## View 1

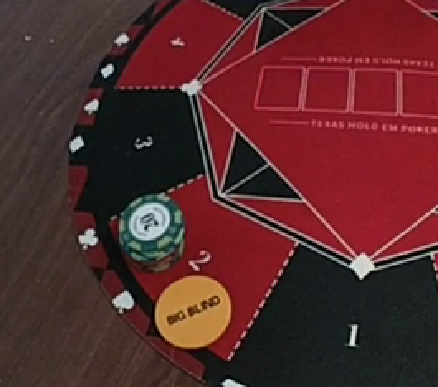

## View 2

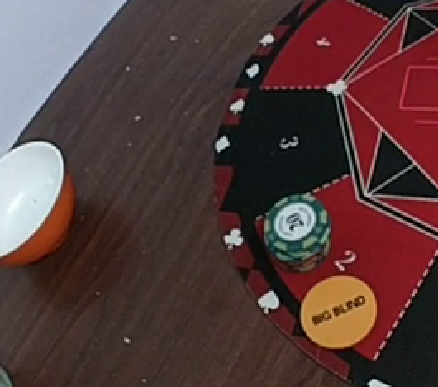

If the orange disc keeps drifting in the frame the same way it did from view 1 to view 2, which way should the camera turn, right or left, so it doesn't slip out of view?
right
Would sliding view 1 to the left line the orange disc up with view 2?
no
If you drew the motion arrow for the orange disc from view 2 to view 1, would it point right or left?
left
